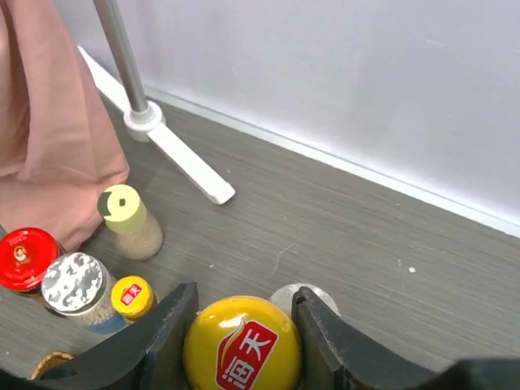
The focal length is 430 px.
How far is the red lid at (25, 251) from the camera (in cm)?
41.1
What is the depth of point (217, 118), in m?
0.65
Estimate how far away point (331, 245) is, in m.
0.57
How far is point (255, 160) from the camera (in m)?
0.62
